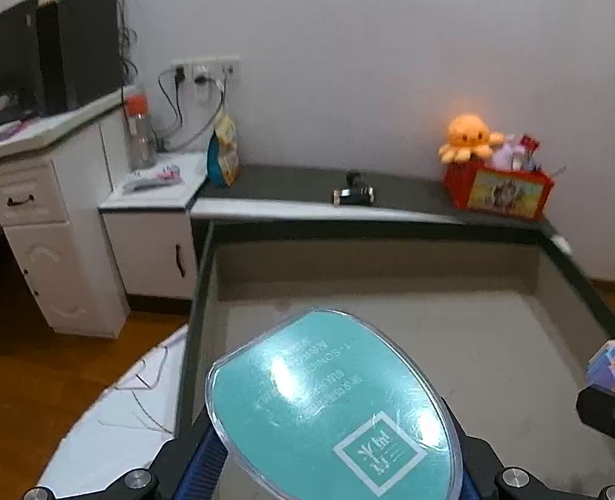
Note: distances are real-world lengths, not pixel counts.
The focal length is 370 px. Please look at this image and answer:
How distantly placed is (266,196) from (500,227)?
867 mm

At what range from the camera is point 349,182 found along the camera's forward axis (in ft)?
3.847

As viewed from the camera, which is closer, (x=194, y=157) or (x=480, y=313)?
(x=480, y=313)

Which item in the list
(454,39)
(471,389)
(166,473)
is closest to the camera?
(166,473)

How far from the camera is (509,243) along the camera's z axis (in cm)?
28.8

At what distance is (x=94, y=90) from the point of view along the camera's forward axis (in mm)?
946

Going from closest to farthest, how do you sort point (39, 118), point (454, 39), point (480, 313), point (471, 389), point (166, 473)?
point (166, 473)
point (471, 389)
point (480, 313)
point (39, 118)
point (454, 39)

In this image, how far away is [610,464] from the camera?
15.1 cm

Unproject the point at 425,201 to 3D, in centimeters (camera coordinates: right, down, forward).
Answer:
(36.7, -15.8, 112.7)

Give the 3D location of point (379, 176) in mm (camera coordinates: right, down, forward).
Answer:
(243, -258, 1258)

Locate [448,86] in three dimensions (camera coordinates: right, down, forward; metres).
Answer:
(0.455, -0.560, 1.101)

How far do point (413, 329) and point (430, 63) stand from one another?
1.101m

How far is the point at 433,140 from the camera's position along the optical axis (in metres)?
1.210

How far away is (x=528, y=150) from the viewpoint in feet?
3.701

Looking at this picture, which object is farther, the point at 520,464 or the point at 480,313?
the point at 480,313

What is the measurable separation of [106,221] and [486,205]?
1178 mm

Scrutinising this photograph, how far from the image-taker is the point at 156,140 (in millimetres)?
1251

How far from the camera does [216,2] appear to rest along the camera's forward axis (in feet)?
3.259

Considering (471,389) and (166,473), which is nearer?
(166,473)

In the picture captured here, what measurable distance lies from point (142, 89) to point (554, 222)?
1670 millimetres

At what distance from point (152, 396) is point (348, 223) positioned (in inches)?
6.98

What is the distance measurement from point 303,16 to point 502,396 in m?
1.176

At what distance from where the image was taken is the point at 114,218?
101.6 centimetres
